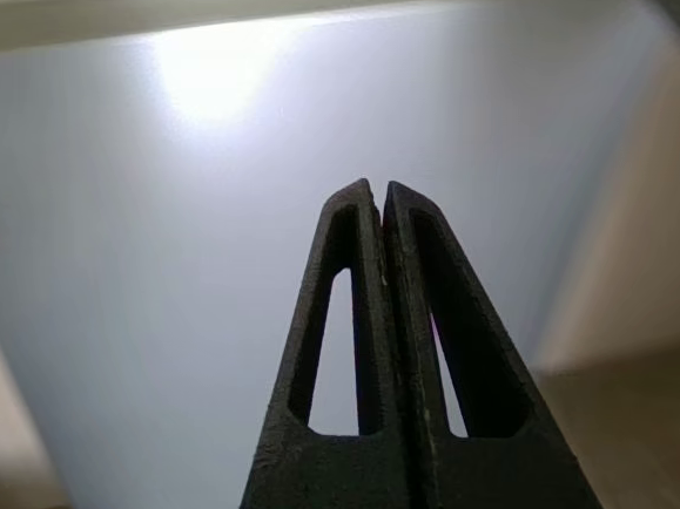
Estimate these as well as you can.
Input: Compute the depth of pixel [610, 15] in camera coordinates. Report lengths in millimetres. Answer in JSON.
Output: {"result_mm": 636}
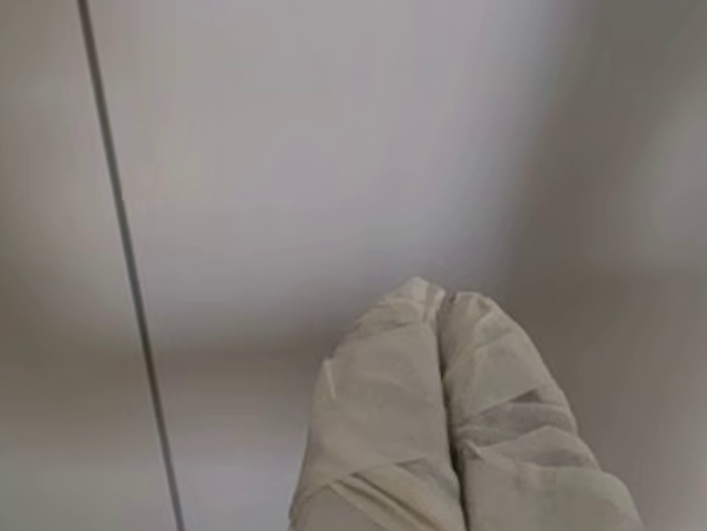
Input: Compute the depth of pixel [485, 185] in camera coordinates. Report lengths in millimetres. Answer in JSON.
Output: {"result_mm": 572}
